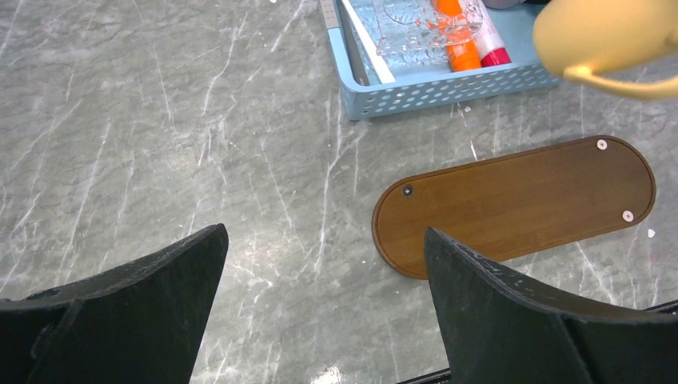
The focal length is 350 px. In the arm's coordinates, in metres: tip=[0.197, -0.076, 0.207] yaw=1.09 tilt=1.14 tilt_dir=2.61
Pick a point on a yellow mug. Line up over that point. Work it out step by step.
Yellow mug: pixel (599, 36)
Where the gripper would land: (310, 260)
Error right in the image ≈ 0.179 m
Error up in the image ≈ 0.139 m
Image right, in the arm's axes = (cos(yaw), sin(yaw)) = (cos(1.09), sin(1.09)) = (0.462, 0.887)
Image up, in the arm's axes = (-sin(yaw), cos(yaw)) = (-0.887, 0.462)
Move = error right × image right + error up × image up = 0.179 × (0.462, 0.887) + 0.139 × (-0.887, 0.462) = (-0.041, 0.223) m
Goal = tip + move = (0.197, -0.076) + (-0.041, 0.223) = (0.156, 0.147) m
Length of the move = √((-0.041)² + 0.223²) = 0.227 m
Lined up before moving (within 0.02 m)? 0.227 ≥ 0.02, so no
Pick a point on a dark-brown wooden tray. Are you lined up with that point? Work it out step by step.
Dark-brown wooden tray: pixel (521, 203)
Where the gripper would land: (310, 260)
Error right in the image ≈ 0.209 m
Error up in the image ≈ 0.058 m
Image right, in the arm's axes = (cos(yaw), sin(yaw)) = (cos(1.09), sin(1.09)) = (0.462, 0.887)
Image up, in the arm's axes = (-sin(yaw), cos(yaw)) = (-0.887, 0.462)
Move = error right × image right + error up × image up = 0.209 × (0.462, 0.887) + 0.058 × (-0.887, 0.462) = (0.045, 0.212) m
Goal = tip + move = (0.197, -0.076) + (0.045, 0.212) = (0.242, 0.136) m
Length of the move = √(0.045² + 0.212²) = 0.217 m
Lined up (within 0.02 m)? 0.217 ≥ 0.02, so no
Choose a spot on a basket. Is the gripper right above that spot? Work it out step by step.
Basket: pixel (427, 87)
Where the gripper would land: (310, 260)
Error right in the image ≈ 0.101 m
Error up in the image ≈ 0.155 m
Image right, in the arm's axes = (cos(yaw), sin(yaw)) = (cos(1.09), sin(1.09)) = (0.462, 0.887)
Image up, in the arm's axes = (-sin(yaw), cos(yaw)) = (-0.887, 0.462)
Move = error right × image right + error up × image up = 0.101 × (0.462, 0.887) + 0.155 × (-0.887, 0.462) = (-0.091, 0.161) m
Goal = tip + move = (0.197, -0.076) + (-0.091, 0.161) = (0.106, 0.085) m
Length of the move = √((-0.091)² + 0.161²) = 0.185 m
Lined up (within 0.02 m)? 0.185 ≥ 0.02, so no
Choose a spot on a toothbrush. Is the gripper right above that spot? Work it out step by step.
Toothbrush: pixel (359, 27)
Where the gripper would land: (310, 260)
Error right in the image ≈ 0.044 m
Error up in the image ≈ 0.252 m
Image right, in the arm's axes = (cos(yaw), sin(yaw)) = (cos(1.09), sin(1.09)) = (0.462, 0.887)
Image up, in the arm's axes = (-sin(yaw), cos(yaw)) = (-0.887, 0.462)
Move = error right × image right + error up × image up = 0.044 × (0.462, 0.887) + 0.252 × (-0.887, 0.462) = (-0.203, 0.155) m
Goal = tip + move = (0.197, -0.076) + (-0.203, 0.155) = (-0.006, 0.079) m
Length of the move = √((-0.203)² + 0.155²) = 0.255 m
Lined up (within 0.02 m)? 0.255 ≥ 0.02, so no
